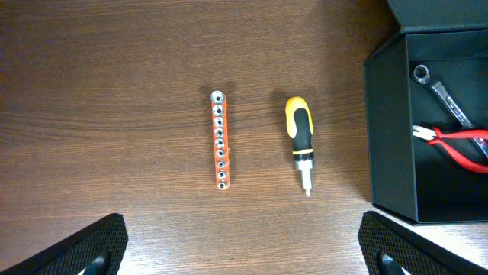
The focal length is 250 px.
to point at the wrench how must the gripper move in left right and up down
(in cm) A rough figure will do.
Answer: 22 centimetres to the right and 1 centimetre up
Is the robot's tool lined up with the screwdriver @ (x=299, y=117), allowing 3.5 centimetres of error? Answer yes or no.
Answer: no
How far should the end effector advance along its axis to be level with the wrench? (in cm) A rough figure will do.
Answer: 23 centimetres
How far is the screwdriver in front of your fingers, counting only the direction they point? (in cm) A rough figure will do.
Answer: 19 centimetres
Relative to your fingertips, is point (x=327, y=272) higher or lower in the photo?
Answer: lower
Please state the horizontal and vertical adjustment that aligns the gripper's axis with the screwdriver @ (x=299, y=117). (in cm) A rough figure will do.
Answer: 6 centimetres to the right / 3 centimetres down
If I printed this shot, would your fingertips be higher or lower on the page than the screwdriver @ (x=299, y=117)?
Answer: lower
